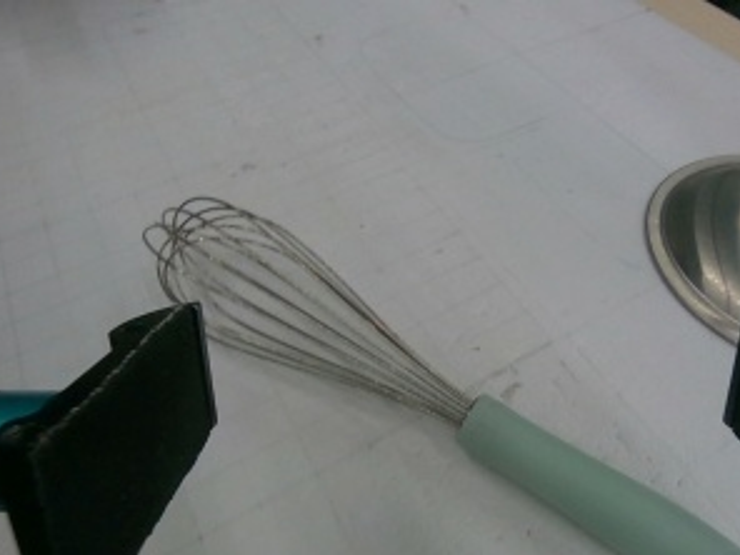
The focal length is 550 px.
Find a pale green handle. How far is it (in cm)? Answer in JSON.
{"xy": [628, 518], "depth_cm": 18.8}
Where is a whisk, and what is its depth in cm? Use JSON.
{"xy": [286, 313], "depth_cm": 25.9}
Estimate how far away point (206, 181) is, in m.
0.313
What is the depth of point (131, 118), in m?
0.347
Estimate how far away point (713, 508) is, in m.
0.206
